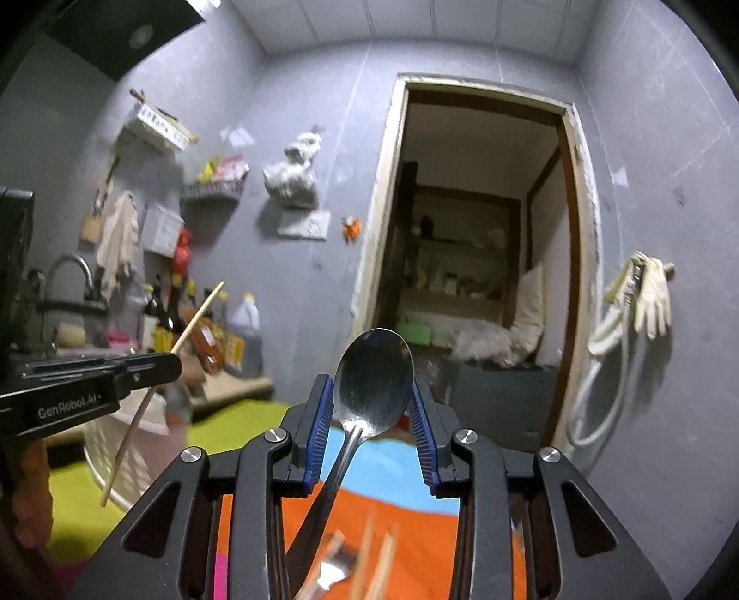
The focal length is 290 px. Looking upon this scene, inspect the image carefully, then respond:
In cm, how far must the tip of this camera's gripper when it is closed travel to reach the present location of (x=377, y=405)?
2.0

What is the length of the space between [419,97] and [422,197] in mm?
1221

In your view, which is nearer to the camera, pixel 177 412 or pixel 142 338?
pixel 177 412

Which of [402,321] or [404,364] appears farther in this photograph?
[402,321]

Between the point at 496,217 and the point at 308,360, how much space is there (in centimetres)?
186.9

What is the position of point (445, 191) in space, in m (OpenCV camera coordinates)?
(0.621, -0.920, 2.052)

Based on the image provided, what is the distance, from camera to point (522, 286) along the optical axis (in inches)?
63.27

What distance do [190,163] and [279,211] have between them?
1.596 ft

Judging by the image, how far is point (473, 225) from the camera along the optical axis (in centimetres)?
203.9

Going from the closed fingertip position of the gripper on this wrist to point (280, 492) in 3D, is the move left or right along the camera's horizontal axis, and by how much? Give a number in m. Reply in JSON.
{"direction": "left", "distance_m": 0.025}

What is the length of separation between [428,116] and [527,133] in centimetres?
62.3

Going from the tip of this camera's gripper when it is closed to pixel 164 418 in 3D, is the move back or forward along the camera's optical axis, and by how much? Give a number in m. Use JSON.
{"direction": "forward", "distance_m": 0.039}

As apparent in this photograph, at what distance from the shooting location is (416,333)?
6.261 feet

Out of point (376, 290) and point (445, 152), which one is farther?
point (445, 152)

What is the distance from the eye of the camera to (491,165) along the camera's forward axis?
1.737 meters

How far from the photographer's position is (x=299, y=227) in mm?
862

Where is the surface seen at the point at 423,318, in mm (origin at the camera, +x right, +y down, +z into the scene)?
(417, 73, 2072)

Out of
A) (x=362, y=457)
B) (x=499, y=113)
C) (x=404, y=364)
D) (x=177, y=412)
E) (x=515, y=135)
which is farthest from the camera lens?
(x=515, y=135)

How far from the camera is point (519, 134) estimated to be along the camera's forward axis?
1318 millimetres

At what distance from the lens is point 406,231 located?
65.67 inches

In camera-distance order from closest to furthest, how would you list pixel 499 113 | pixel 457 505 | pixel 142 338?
pixel 457 505, pixel 142 338, pixel 499 113

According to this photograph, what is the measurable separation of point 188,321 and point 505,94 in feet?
4.557

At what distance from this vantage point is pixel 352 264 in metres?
0.830

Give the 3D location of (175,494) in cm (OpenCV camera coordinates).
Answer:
(-5.2, 5.1, 5.2)

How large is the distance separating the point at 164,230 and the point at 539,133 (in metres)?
1.933

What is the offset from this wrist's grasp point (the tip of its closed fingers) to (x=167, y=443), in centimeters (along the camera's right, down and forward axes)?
(-16.0, 7.2, 3.7)

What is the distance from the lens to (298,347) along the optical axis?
2.743 ft
